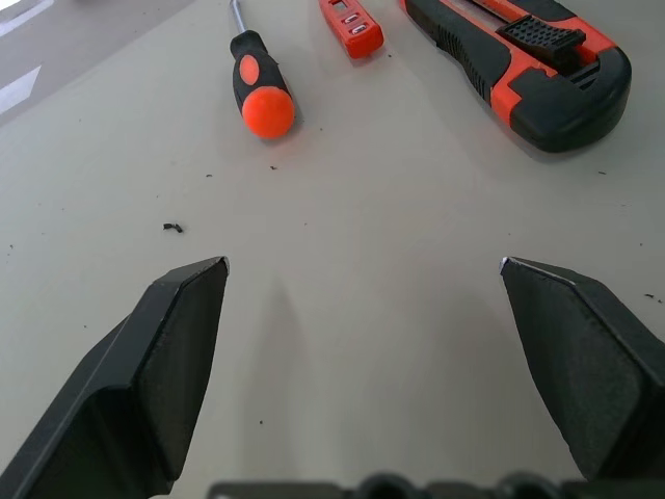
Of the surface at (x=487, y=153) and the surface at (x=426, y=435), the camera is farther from the surface at (x=487, y=153).
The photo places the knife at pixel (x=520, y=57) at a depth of 14.1 cm.
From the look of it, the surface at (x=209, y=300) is 9.2 cm from the camera.
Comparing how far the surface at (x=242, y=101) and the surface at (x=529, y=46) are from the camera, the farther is the surface at (x=242, y=101).
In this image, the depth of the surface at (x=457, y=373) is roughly 10.1 cm.
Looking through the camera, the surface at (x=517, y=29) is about 14.9 cm away.
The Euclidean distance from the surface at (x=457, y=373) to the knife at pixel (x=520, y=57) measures 11.1 cm.
